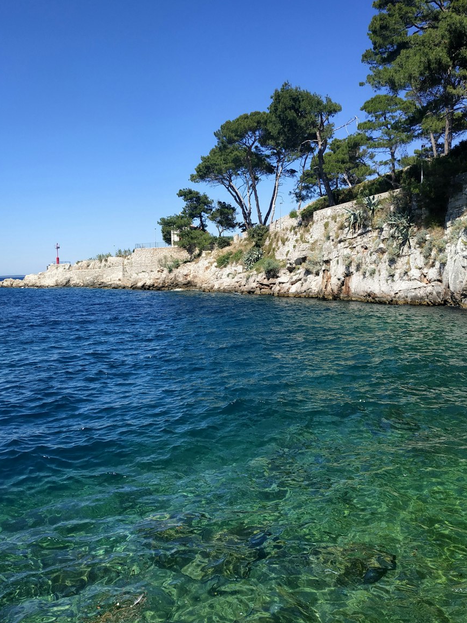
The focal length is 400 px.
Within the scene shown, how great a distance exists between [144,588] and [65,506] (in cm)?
233

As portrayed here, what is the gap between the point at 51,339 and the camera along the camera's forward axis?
2140 centimetres

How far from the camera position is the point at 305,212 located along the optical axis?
4213 centimetres

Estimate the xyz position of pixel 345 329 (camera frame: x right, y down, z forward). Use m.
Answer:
(5.39, 0.88, 19.21)

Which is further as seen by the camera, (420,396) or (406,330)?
(406,330)

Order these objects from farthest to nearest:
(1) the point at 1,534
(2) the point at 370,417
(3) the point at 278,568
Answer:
(2) the point at 370,417 > (1) the point at 1,534 > (3) the point at 278,568

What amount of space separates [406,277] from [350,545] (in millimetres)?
26169

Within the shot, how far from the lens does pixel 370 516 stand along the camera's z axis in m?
5.37

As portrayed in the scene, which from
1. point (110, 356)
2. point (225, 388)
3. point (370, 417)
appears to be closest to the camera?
point (370, 417)

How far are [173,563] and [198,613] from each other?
778 mm

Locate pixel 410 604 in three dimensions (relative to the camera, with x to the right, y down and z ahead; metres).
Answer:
(1.73, 2.86, 3.87)

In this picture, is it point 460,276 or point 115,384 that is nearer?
point 115,384

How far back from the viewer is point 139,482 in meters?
6.62

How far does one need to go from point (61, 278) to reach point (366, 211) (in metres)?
62.3

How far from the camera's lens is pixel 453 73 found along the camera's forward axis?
2308cm

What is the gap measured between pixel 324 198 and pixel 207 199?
24330 millimetres

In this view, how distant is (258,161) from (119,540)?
1943 inches

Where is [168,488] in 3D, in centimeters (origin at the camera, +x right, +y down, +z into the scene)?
(-103, 280, 642)

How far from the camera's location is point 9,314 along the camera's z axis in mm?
33341

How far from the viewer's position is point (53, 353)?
1770 cm

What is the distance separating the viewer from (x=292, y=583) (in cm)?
427

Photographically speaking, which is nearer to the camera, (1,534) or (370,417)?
(1,534)

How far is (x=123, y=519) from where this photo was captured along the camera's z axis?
562cm
